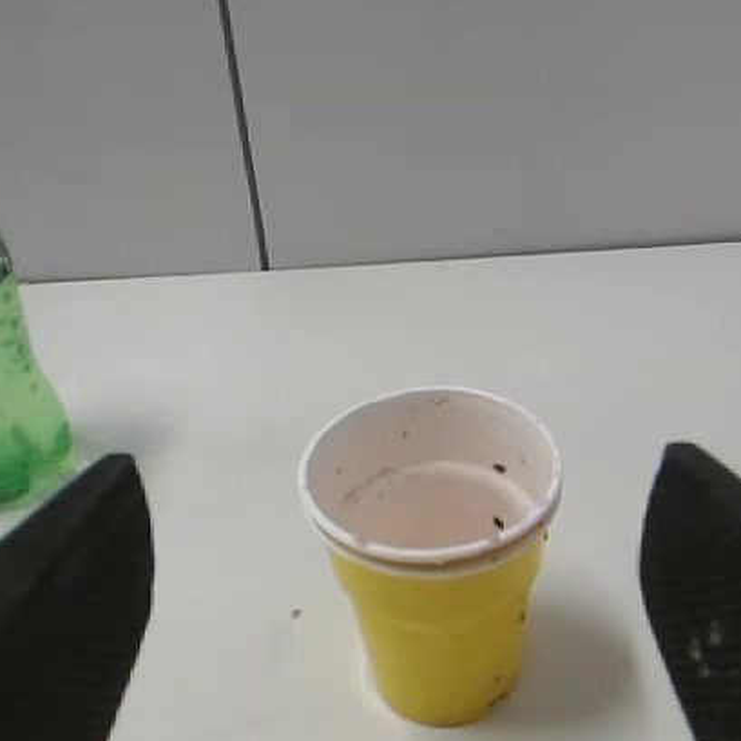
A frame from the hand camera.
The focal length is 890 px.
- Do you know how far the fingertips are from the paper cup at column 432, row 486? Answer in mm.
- 161 mm
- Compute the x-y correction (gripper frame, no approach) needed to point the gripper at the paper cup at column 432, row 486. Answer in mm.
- 12 mm right, 85 mm down
